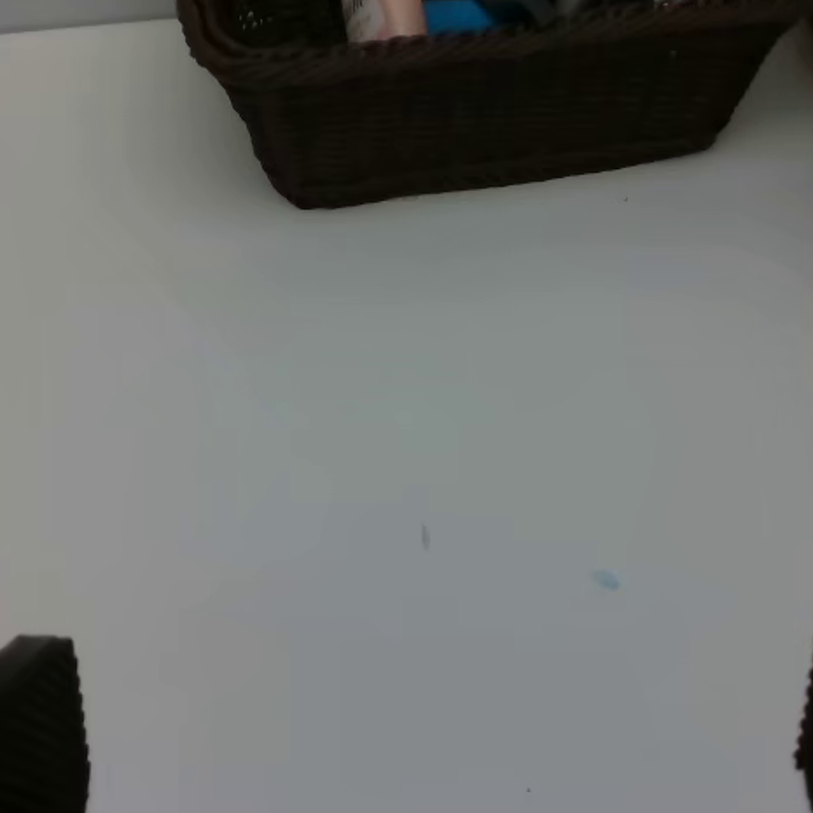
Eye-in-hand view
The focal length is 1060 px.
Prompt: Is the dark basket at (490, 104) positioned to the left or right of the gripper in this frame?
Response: right

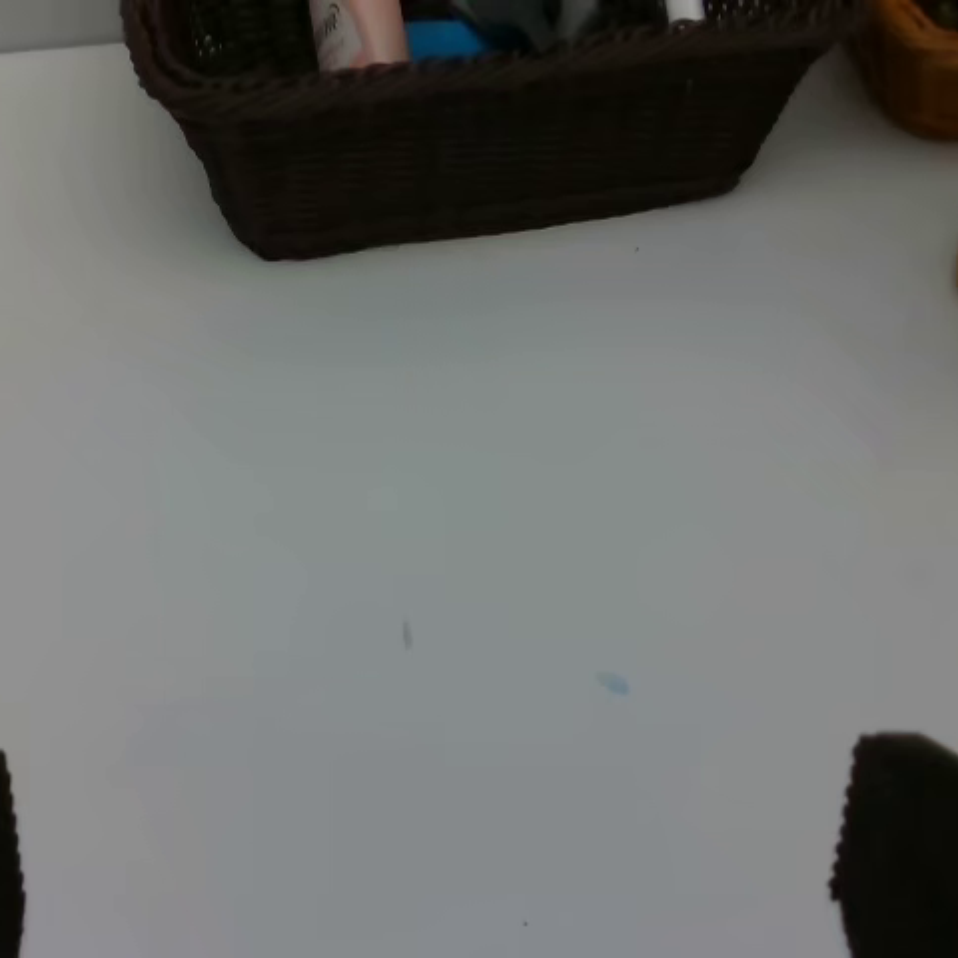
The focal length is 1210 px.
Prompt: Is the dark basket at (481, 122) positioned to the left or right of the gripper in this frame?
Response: right

